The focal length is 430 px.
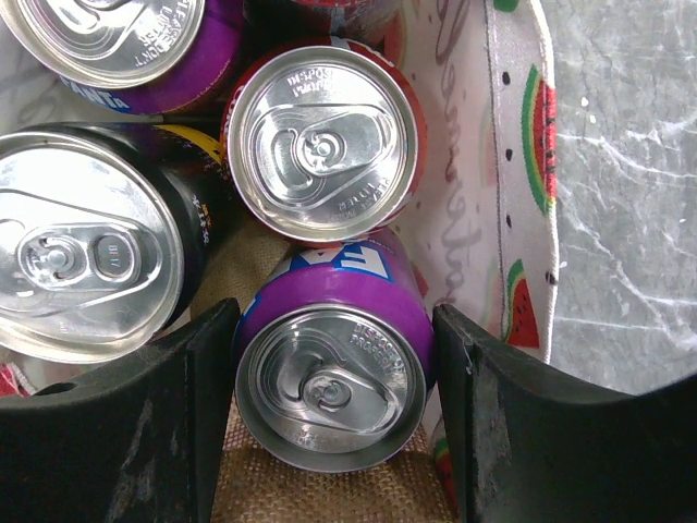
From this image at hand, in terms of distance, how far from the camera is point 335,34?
4.81 inches

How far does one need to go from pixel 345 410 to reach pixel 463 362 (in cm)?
3.3

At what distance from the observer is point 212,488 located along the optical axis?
4.29 inches

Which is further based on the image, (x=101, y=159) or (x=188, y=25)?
(x=188, y=25)

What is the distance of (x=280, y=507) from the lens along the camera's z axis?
0.384 ft

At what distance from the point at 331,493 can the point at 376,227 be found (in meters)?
0.08

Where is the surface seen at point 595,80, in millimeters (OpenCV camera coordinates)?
(129, -97, 229)

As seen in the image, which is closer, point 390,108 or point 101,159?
point 101,159

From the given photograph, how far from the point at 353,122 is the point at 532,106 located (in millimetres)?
48

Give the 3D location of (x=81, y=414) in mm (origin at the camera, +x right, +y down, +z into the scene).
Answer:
(-37, 21, 57)

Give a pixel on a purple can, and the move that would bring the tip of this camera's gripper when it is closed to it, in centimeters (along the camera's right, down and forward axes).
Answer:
[332,376], offset (-0.3, 1.3, -4.1)

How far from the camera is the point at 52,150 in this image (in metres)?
0.09

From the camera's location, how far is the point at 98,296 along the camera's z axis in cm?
9.6

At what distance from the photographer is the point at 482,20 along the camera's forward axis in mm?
105

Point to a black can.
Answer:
[87,262]

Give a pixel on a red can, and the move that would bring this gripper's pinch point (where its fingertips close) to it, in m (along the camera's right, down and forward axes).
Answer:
(321, 147), offset (-0.007, -0.048, -0.029)

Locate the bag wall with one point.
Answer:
(523, 163)

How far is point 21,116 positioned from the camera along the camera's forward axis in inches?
5.66

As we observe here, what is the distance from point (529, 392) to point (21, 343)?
11.0 cm

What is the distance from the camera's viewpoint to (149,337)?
0.10 metres
